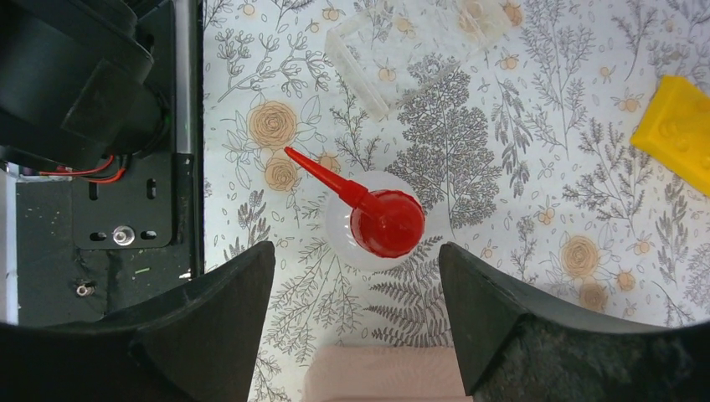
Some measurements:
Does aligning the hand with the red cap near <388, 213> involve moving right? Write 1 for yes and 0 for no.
1

